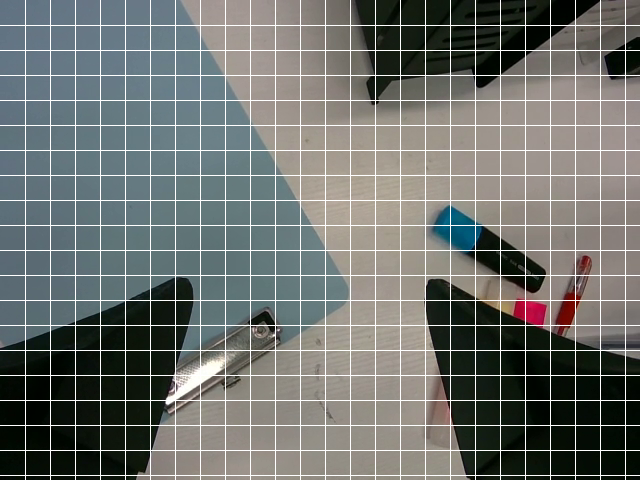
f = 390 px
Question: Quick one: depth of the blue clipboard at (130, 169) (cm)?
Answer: 27.5 centimetres

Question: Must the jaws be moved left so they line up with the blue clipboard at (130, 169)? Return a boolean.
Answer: True

